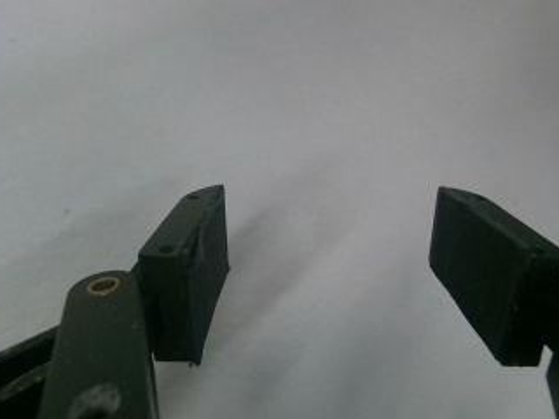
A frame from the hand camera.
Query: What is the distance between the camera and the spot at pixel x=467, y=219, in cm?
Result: The camera is 8.6 cm from the spot at pixel x=467, y=219.
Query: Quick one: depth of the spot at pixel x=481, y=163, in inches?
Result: I'd estimate 6.5 in.
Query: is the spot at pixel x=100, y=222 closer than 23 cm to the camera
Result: Yes.
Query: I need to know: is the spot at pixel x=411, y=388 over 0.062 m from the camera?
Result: Yes.
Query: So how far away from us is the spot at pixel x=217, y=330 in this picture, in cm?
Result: Roughly 12.1 cm.
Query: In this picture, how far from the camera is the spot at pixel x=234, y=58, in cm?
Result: That's 15.3 cm.
